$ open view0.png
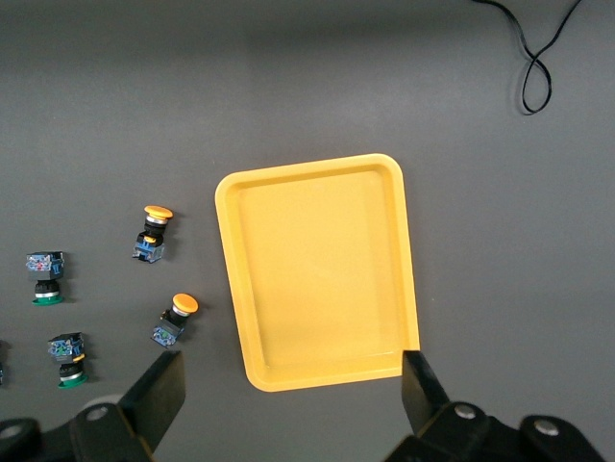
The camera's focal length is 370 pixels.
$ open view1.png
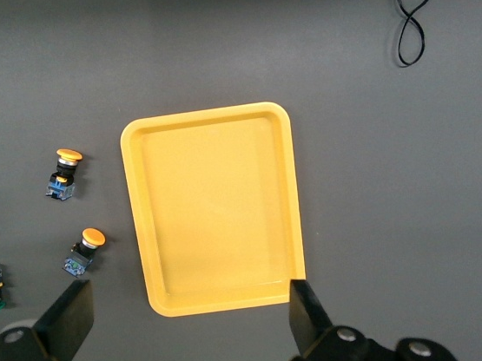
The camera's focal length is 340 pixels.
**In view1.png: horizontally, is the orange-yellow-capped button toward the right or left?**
left

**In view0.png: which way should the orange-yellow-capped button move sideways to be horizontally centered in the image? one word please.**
right

